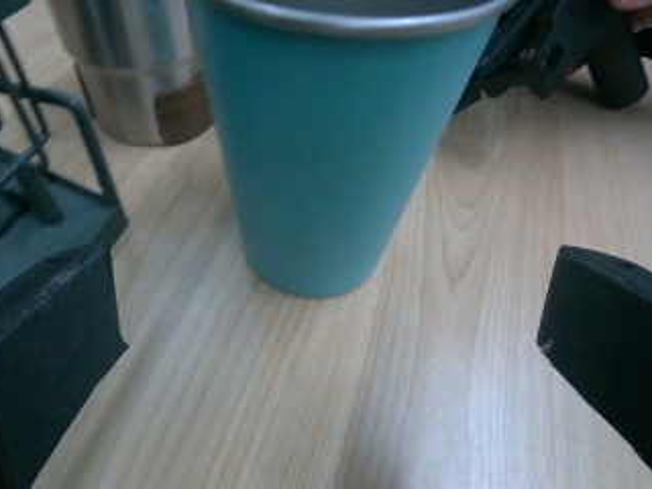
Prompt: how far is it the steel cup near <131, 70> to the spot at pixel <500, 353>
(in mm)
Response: 190 mm.

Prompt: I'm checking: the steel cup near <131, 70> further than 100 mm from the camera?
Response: Yes.

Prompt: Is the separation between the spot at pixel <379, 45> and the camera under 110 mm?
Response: Yes.

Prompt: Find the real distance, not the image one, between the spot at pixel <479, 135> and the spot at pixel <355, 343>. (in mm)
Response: 149 mm.

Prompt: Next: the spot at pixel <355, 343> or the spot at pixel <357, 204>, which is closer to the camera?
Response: The spot at pixel <357, 204>.

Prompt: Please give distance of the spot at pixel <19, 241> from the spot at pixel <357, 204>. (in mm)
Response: 125 mm.

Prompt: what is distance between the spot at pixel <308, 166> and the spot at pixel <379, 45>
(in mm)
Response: 37 mm.

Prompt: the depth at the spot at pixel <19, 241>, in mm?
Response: 153 mm.

